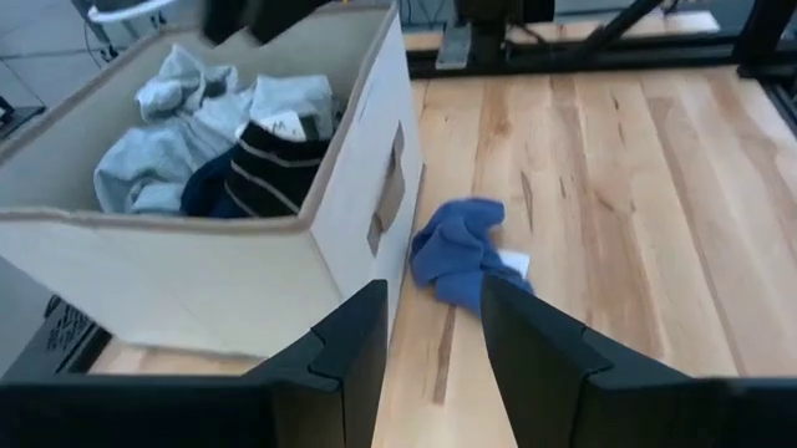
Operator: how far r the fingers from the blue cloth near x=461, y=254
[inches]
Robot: 11.8
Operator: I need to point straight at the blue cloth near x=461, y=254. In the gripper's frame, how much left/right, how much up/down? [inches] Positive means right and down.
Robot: [1.9, 4.2]
